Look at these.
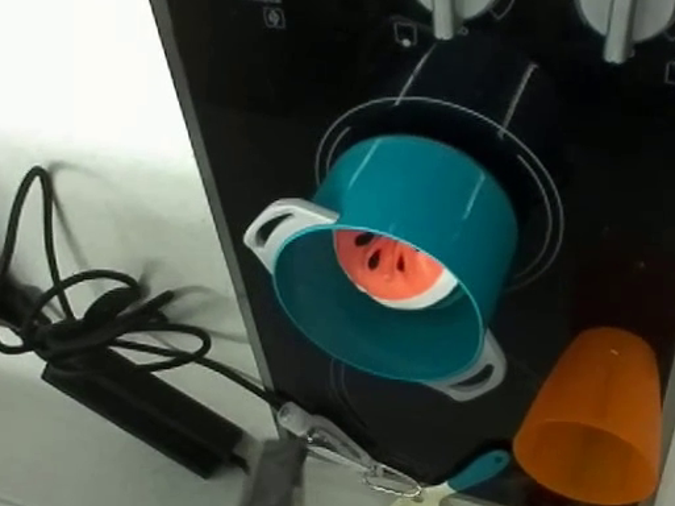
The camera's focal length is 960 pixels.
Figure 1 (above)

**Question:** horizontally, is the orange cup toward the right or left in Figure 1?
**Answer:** Right.

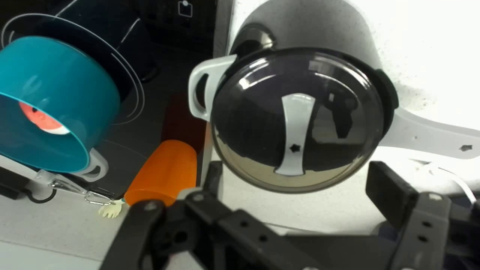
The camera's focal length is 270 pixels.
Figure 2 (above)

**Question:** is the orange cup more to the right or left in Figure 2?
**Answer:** Left.

